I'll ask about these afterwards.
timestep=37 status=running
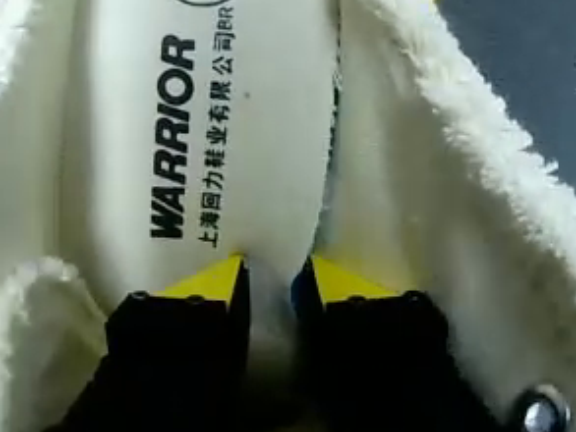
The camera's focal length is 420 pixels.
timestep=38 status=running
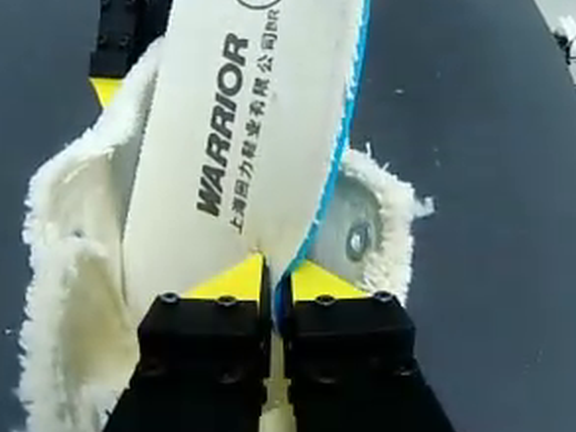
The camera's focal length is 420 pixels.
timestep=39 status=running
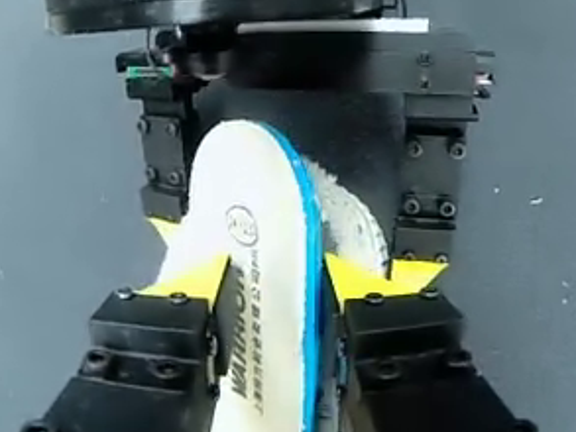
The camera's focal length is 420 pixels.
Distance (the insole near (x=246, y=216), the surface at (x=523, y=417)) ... 15.3 cm
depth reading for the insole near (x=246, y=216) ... 12.3 cm
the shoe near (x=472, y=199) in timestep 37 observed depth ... 5.9 cm
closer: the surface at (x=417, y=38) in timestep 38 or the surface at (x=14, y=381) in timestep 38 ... the surface at (x=14, y=381) in timestep 38
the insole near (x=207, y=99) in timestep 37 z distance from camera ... 8.9 cm
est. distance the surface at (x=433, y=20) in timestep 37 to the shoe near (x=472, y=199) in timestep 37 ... 3.0 cm
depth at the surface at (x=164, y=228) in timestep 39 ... 16.9 cm
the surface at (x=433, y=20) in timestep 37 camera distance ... 5.9 cm
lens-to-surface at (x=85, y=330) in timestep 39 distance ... 20.2 cm
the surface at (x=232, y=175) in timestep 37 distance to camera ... 9.4 cm
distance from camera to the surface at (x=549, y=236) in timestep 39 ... 15.5 cm
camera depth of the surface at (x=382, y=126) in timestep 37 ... 7.6 cm
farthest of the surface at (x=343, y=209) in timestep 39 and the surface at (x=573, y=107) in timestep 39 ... the surface at (x=573, y=107) in timestep 39
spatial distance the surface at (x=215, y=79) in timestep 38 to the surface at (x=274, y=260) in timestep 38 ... 5.4 cm
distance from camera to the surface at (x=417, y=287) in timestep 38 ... 19.4 cm
